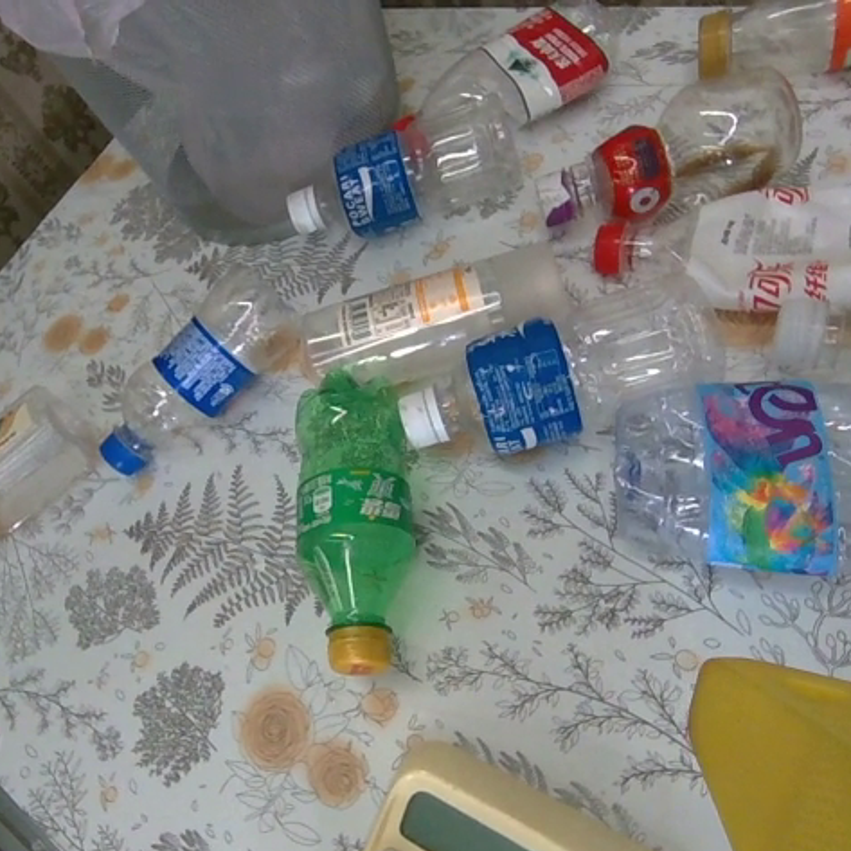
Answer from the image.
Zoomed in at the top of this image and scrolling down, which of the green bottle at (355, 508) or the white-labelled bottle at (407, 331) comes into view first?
the white-labelled bottle

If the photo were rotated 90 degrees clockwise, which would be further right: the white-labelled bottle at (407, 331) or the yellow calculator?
the white-labelled bottle

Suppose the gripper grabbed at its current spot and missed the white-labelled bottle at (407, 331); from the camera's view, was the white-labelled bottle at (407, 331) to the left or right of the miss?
right

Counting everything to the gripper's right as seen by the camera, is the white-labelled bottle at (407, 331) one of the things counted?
yes

